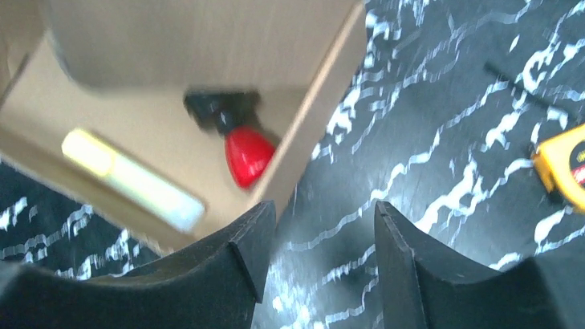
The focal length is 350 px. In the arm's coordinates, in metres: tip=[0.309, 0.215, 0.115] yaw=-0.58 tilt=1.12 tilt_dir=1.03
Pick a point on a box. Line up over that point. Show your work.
Box: pixel (121, 103)
Where the gripper would land: (340, 225)
Offset right in the image ≈ -0.172 m
Offset up in the image ≈ 0.098 m
Image right, in the arm's axes = (cos(yaw), sin(yaw)) = (cos(-0.58), sin(-0.58)) = (0.836, -0.548)
Image up, in the arm's axes = (-sin(yaw), cos(yaw)) = (0.548, 0.836)
Move = offset right × image right + offset up × image up = -0.172 × (0.836, -0.548) + 0.098 × (0.548, 0.836) = (-0.090, 0.176) m
New position = tip + move = (0.309, 0.215) + (-0.090, 0.176) = (0.219, 0.391) m
Distance to move = √((-0.090)² + 0.176²) = 0.198 m
Already lined up (within 0.02 m)? 0.198 ≥ 0.02, so no
